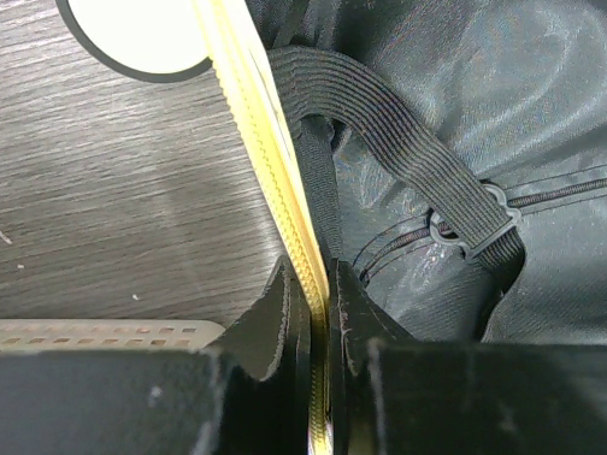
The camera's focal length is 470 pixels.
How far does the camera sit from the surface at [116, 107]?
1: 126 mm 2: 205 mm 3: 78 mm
2
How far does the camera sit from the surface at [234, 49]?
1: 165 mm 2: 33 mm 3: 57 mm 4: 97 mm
4
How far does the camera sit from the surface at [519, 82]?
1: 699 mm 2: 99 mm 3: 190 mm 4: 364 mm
3
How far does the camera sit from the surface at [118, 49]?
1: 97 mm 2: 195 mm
2
